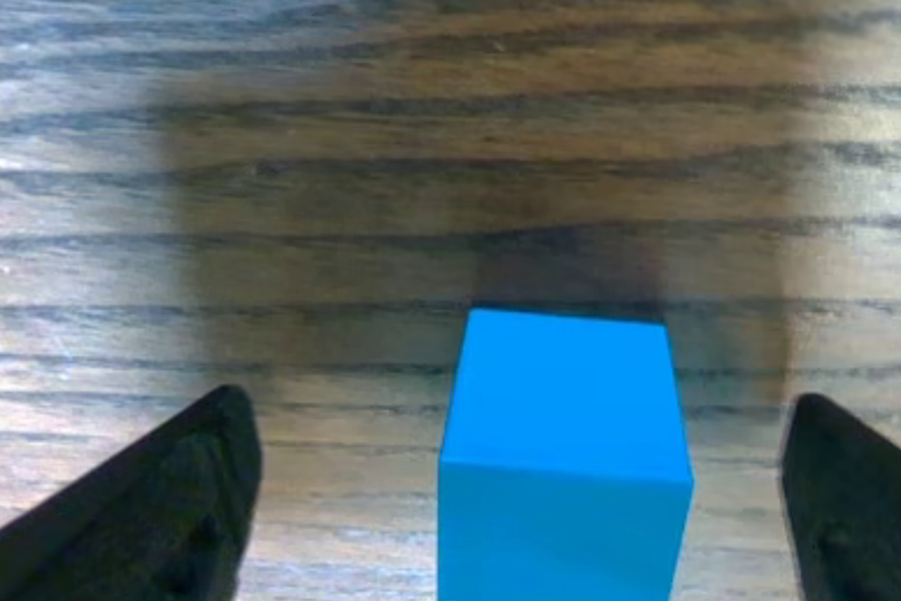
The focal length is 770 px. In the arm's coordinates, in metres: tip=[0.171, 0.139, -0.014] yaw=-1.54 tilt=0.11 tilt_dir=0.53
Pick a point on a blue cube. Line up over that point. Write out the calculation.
Blue cube: at (564, 399)
Where the gripper would land: (517, 433)
Gap right in the image ≈ 0.005 m
Gap up in the image ≈ 0.015 m
Image right, in the arm's axes = (cos(yaw), sin(yaw)) = (cos(-1.54), sin(-1.54)) = (0.031, -1.000)
Image up, in the arm's axes = (-sin(yaw), cos(yaw)) = (1.000, 0.031)
Move = gap right · image right + gap up · image up = 0.005 · (0.031, -1.000) + 0.015 · (1.000, 0.031) = (0.015, -0.005) m
New position = tip + move = (0.171, 0.139) + (0.015, -0.005) = (0.186, 0.134) m
Length of the move = √(0.015² + (-0.005)²) = 0.016 m
Lined up to begin with (within 0.02 m)? 0.016 < 0.02, so yes
